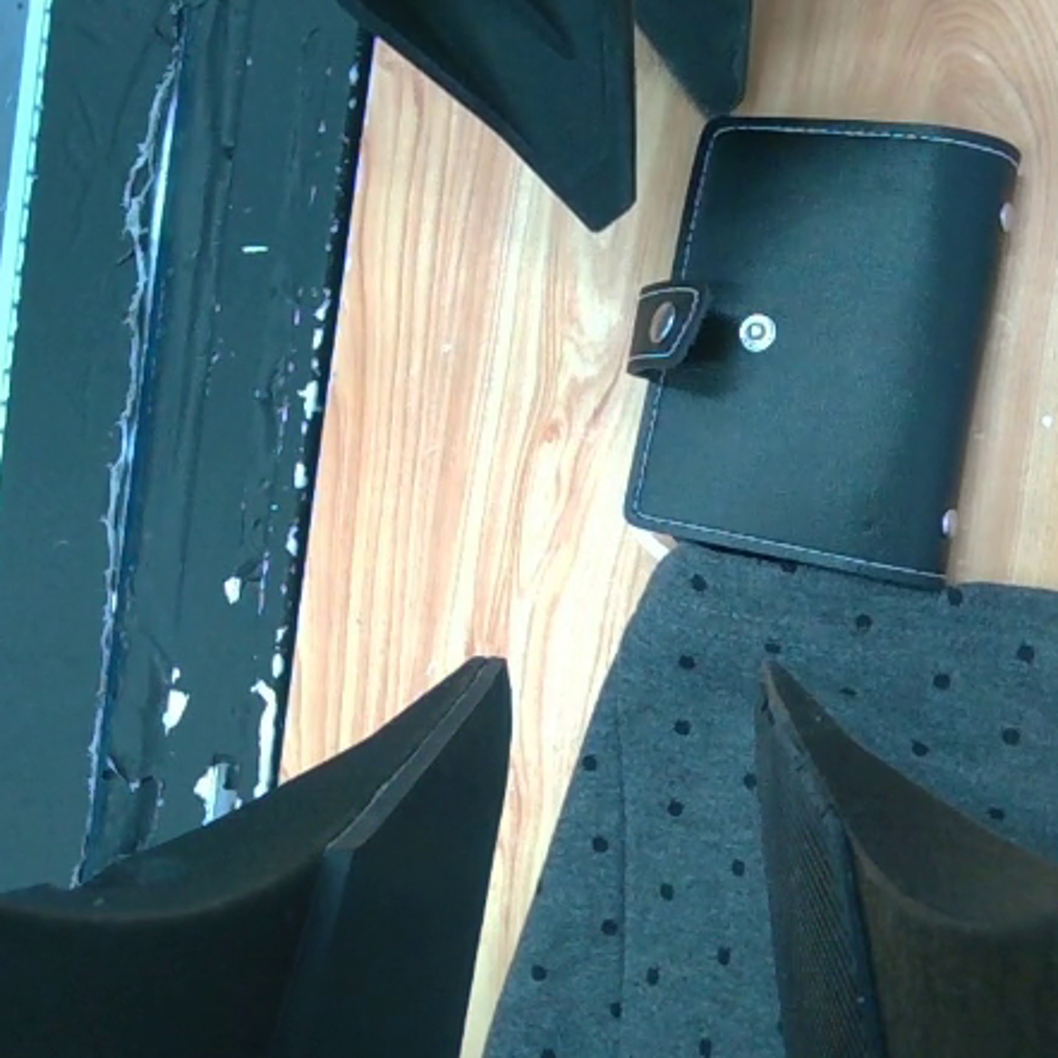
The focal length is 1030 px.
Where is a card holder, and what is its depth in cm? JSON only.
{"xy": [810, 329], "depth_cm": 24.4}
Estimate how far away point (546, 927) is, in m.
0.27
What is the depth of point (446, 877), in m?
0.10
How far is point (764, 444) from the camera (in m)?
0.25
